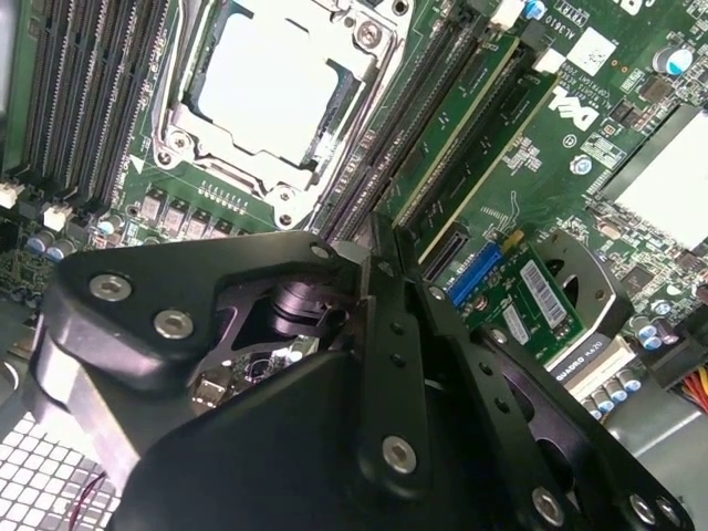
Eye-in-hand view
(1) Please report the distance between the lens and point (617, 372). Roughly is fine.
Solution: I'd say 23cm.
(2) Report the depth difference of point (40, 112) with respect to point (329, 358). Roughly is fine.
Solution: Point (40, 112) sits 8cm further back.
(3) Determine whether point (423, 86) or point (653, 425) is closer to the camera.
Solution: Going with point (423, 86).
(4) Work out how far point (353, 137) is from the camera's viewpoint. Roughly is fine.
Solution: Estimated at 17cm.
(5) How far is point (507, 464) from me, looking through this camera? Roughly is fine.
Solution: Around 7cm.
